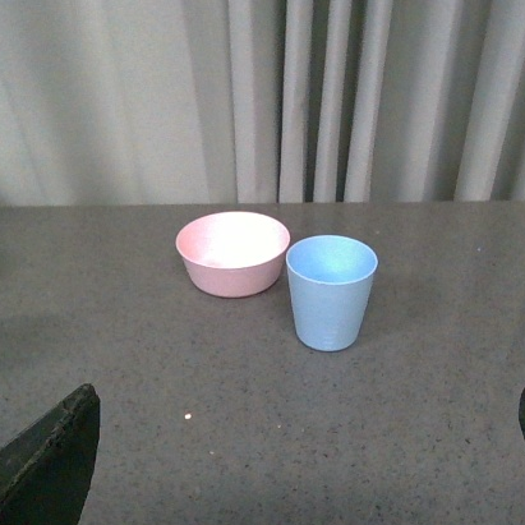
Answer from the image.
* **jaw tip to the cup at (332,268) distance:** 14.6 in
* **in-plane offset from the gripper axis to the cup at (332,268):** right by 2.0 in, down by 6.0 in
